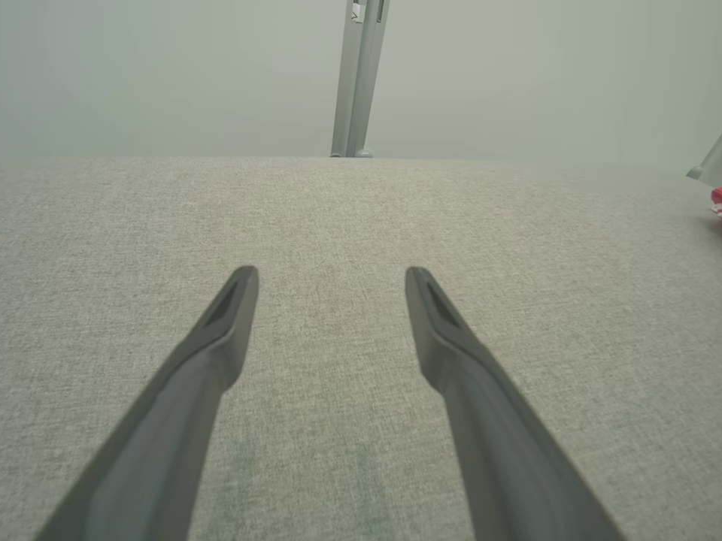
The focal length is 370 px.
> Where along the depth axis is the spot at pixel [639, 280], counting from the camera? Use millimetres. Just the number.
279
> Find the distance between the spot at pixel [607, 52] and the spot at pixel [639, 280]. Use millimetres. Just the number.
728
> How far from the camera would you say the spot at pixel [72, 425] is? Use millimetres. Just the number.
134
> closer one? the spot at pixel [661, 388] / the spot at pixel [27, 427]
spot at pixel [27, 427]
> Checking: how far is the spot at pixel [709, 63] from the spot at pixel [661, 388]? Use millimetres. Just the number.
1053
